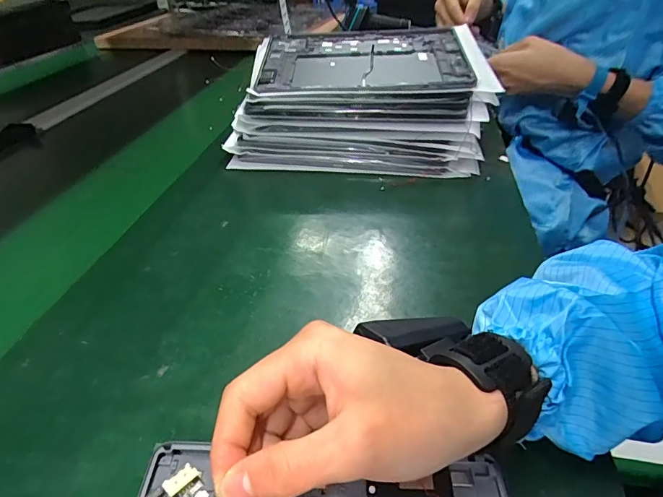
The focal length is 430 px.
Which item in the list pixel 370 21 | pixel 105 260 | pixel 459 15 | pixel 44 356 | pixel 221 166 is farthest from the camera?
pixel 370 21

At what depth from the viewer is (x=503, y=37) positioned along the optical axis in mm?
686

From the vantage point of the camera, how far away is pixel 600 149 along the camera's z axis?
0.66 metres

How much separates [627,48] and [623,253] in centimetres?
43.7

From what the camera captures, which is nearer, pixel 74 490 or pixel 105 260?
pixel 74 490

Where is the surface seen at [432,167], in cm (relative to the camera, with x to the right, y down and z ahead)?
(12.0, -9.5, 50.6)

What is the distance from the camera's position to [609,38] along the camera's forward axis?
0.58 metres

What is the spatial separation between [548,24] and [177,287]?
62.7cm

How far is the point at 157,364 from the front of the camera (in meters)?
0.29

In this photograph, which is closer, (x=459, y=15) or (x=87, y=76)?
(x=459, y=15)

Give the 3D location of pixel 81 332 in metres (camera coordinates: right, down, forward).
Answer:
(-0.181, 0.061, 0.312)

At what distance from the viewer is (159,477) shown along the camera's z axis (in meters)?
0.20

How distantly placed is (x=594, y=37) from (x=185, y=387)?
2.220 feet

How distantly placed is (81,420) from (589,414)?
0.948 feet

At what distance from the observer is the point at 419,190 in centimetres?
49.0

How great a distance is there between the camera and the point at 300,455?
0.15m

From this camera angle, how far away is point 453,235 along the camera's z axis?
41.5 cm

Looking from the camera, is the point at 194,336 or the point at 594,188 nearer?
the point at 194,336

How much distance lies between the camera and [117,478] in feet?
0.77

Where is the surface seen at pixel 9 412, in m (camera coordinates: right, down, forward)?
(-0.197, 0.100, 0.263)

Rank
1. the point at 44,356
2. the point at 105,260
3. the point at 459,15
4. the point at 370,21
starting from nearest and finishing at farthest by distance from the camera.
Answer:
1. the point at 44,356
2. the point at 105,260
3. the point at 459,15
4. the point at 370,21

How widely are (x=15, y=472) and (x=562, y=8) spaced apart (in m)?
0.78

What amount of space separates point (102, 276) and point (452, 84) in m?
0.41
